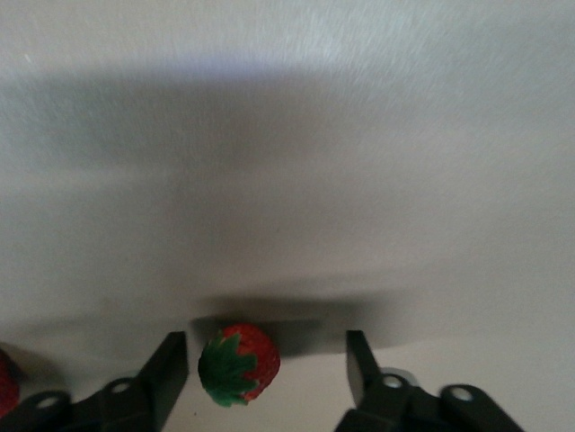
The range from the camera to the strawberry at 239,364 is 133 millimeters.
Ranking the point at 154,260 and the point at 29,414 by depth, the farther comes out as the point at 154,260.
The segment joining the point at 35,154 and the strawberry at 239,364 has a length of 107 millimeters.
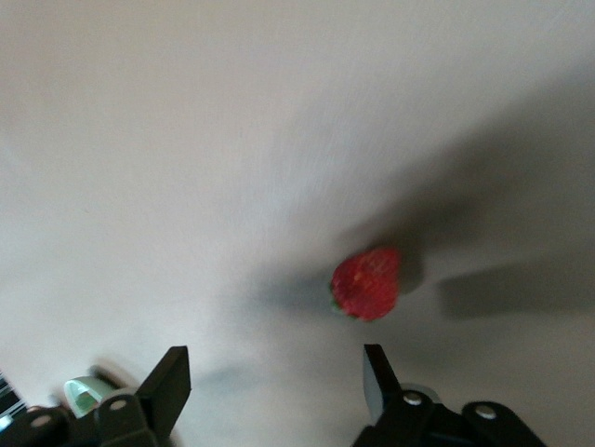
The range from the camera to the point at 210,201 is 223 millimeters.
Ranking the berry at 367,283 and the point at 268,312 by depth, the farther comes out as the point at 268,312.
The segment joining the berry at 367,283 and the point at 376,271 has a length of 7 millimeters.
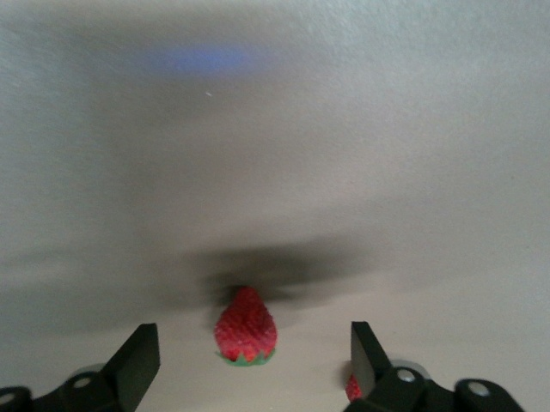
The range from the camera to the point at 120,142 is 135 millimeters.
Ranking the strawberry at 246,328 and the point at 242,69 by depth, the farther comes out as the strawberry at 246,328.
The segment joining the strawberry at 246,328 and the point at 465,240 has a length of 120 millimeters.
